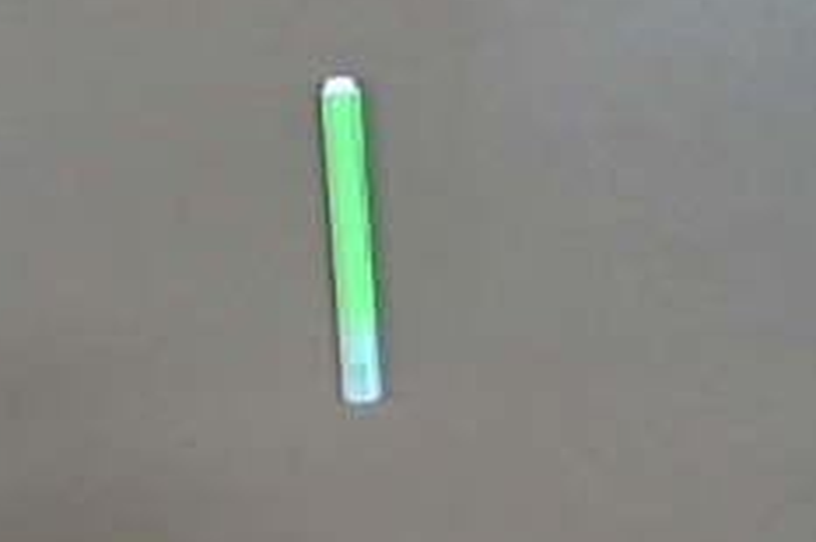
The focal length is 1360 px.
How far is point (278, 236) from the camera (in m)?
0.560
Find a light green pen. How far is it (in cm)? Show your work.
Position in the image: (337, 96)
Edges: (339, 78), (363, 402)
Apparent span = √((363 − 339)² + (402 − 78)²) = 325 px
Real span ≈ 13.4 cm
Distance = focal length × real span ÷ apparent span = 1360 × 13.4 ÷ 325 = 56.1 cm
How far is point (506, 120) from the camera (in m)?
0.552
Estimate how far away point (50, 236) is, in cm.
56.2
